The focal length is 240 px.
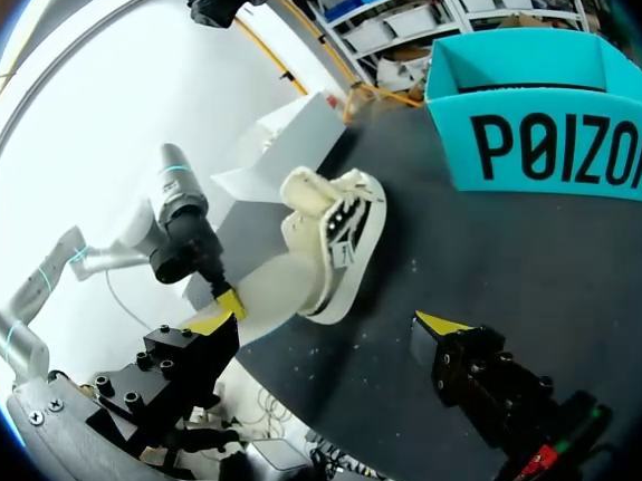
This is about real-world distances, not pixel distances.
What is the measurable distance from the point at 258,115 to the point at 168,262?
1.827 metres

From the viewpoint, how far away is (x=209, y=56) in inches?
51.19

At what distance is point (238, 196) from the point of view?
79.3cm

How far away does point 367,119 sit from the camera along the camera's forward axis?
0.586 m

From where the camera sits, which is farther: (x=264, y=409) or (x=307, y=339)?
(x=264, y=409)

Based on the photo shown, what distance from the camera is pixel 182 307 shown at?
4.931ft

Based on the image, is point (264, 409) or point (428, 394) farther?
point (264, 409)

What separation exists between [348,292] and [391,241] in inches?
3.88

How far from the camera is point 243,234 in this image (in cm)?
65.0

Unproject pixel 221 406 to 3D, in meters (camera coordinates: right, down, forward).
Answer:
(-0.735, 1.227, 1.308)

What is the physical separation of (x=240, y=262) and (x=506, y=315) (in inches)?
22.30

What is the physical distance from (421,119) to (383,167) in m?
0.162

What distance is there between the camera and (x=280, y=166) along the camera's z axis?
52.2 centimetres

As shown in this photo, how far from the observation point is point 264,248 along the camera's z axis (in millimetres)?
545

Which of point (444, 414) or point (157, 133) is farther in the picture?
point (157, 133)

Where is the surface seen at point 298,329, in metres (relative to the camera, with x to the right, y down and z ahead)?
(-0.036, 0.141, 0.355)

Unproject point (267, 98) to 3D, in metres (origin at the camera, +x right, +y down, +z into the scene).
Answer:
(-0.467, -1.212, 1.731)

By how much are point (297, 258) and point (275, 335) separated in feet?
0.507

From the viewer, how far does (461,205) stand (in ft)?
0.953

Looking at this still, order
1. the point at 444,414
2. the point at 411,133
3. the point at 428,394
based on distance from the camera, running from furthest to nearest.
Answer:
the point at 411,133, the point at 428,394, the point at 444,414

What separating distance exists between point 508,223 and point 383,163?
0.909ft

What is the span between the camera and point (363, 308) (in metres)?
0.309

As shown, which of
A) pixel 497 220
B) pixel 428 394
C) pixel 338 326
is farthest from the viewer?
pixel 338 326
